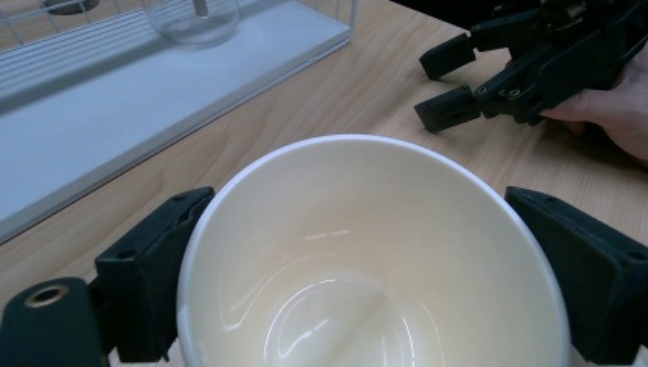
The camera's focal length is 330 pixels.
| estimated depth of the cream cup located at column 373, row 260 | 12.0 centimeters |
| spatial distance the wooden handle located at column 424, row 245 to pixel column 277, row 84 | wooden handle not visible |
